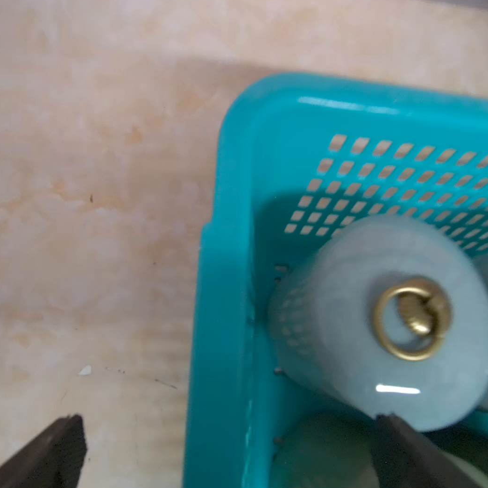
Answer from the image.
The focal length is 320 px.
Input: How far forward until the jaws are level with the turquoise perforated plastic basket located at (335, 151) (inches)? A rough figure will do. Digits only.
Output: 4
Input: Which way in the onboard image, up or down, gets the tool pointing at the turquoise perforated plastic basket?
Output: up
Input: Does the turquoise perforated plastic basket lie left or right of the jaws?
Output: right
